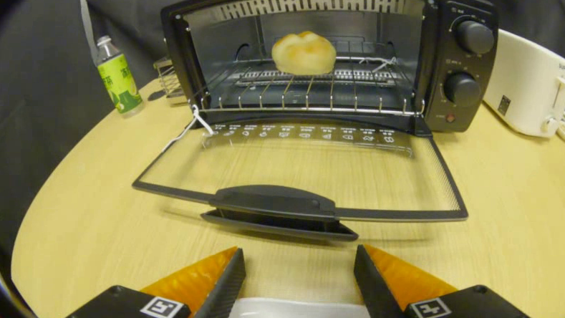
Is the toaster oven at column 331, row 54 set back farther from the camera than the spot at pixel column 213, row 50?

Nope

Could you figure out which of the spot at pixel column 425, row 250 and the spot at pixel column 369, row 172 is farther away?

I think the spot at pixel column 369, row 172.

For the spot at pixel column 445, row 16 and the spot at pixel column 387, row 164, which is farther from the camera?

The spot at pixel column 387, row 164 sits farther back.

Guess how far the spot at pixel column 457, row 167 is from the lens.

7.5 in, roughly.

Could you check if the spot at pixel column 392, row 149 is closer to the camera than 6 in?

Nope

